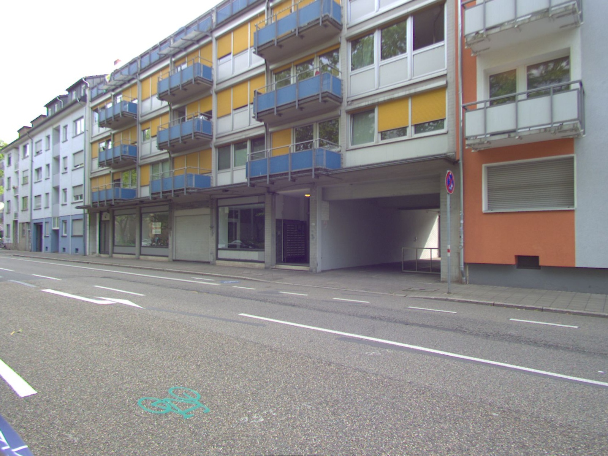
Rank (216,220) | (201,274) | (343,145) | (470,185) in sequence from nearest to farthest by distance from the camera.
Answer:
(470,185), (343,145), (201,274), (216,220)

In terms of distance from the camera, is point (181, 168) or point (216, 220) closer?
point (216, 220)

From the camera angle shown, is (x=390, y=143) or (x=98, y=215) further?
(x=98, y=215)

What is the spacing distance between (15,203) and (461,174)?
51.4 m

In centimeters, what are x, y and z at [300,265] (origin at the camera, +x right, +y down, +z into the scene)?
(-15, 157, 1658)

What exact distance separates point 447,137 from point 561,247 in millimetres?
4362

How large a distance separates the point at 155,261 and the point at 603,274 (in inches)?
840

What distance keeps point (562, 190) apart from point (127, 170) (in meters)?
24.5

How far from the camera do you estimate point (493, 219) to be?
1095cm

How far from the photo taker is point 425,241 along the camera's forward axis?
78.1 feet

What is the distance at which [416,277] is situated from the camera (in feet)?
43.4

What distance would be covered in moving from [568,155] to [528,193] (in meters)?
1.28

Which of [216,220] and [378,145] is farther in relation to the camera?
[216,220]

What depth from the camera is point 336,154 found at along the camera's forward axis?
46.1 ft

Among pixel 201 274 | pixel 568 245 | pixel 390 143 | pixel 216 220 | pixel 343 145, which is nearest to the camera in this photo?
pixel 568 245

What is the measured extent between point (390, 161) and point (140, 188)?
18.3 meters

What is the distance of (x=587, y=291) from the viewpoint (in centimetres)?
973

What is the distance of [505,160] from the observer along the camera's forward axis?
10.8 meters

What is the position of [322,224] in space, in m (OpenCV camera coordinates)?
(0.75, -0.16, 15.53)

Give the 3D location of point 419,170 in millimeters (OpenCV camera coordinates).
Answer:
(3757, -1808, 12502)

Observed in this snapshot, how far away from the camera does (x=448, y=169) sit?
10016 millimetres

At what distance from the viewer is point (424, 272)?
49.2 feet

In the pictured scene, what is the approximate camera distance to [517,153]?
34.7ft
